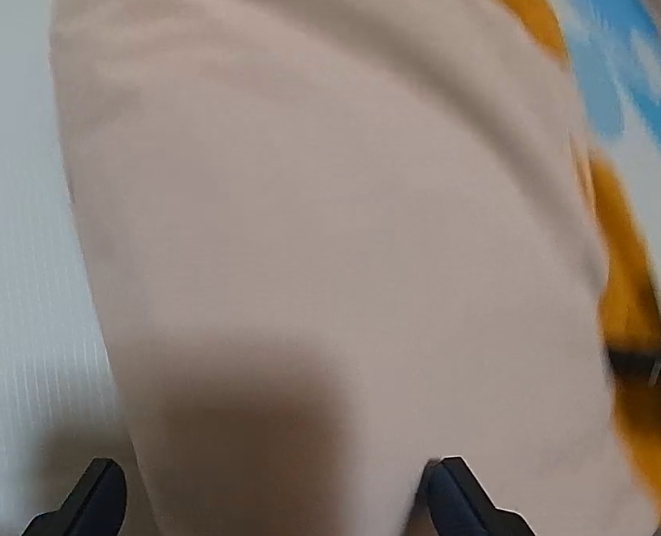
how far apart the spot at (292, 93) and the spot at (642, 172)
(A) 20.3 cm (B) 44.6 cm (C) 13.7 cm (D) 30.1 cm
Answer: B
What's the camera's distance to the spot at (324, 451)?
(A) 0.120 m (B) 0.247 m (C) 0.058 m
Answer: A
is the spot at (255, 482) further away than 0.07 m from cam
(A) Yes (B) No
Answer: A
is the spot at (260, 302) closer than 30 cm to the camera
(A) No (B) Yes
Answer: B
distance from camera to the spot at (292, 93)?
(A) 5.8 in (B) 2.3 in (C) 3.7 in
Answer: A
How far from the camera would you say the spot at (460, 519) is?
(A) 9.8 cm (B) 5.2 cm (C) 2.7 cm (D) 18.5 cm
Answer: A
